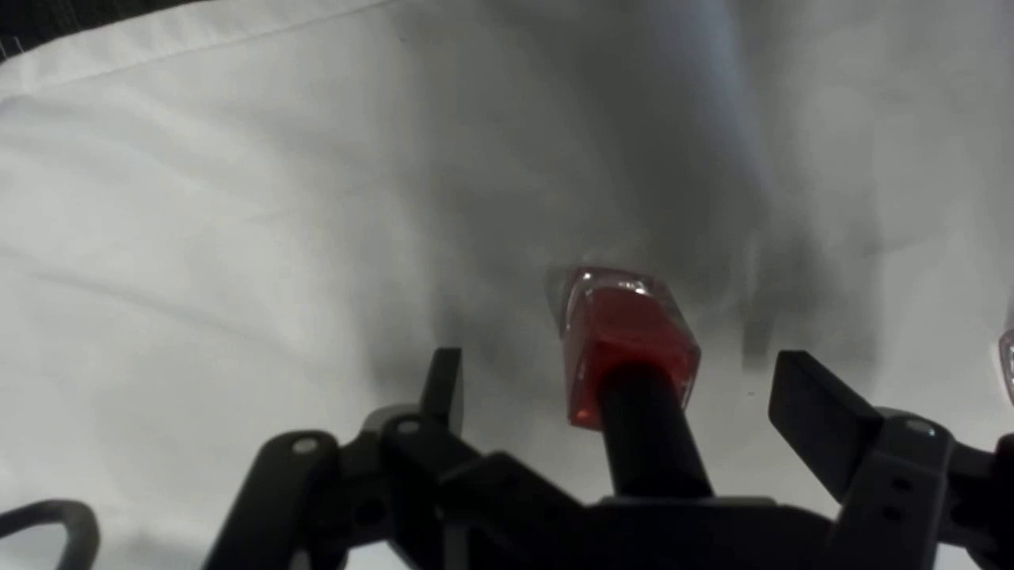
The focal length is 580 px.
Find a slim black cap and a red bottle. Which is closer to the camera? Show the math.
Slim black cap: at (653, 442), depth ≈ 11.0 cm
Red bottle: at (626, 317), depth ≈ 14.4 cm
Comparison: 11.0 < 14.4
Answer: slim black cap
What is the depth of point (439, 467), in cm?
10.0
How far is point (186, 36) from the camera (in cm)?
15.0
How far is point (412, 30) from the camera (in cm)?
14.9
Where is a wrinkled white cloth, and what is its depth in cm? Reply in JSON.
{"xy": [238, 278], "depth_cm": 17.2}
